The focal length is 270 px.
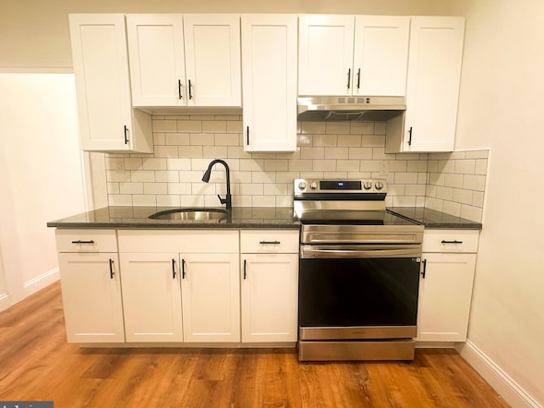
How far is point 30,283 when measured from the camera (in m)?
2.80

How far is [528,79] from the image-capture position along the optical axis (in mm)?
1387

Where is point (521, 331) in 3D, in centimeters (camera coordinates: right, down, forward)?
(135, 69, 144)

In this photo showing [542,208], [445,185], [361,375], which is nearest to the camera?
[542,208]

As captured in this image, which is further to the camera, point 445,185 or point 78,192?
point 78,192

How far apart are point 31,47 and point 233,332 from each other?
8.93 ft

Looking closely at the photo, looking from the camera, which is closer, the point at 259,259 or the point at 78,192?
the point at 259,259

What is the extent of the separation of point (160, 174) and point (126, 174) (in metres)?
0.29

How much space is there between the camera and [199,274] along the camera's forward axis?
1.81 metres

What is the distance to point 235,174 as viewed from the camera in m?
2.31

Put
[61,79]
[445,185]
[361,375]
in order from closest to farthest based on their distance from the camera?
[361,375] → [445,185] → [61,79]

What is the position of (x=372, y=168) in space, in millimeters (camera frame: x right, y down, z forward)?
(857, -302, 2290)

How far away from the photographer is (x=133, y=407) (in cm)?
149

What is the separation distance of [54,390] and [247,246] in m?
1.38

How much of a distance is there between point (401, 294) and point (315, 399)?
0.82 meters

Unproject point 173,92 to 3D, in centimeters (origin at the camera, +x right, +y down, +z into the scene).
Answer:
(-69, -78, 191)

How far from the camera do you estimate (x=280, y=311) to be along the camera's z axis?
6.02ft

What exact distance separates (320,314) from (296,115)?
53.9 inches

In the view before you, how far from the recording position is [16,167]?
2644mm

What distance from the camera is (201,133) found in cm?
227

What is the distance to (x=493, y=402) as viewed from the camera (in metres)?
1.51

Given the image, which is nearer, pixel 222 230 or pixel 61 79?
pixel 222 230

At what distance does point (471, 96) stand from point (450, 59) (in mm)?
309
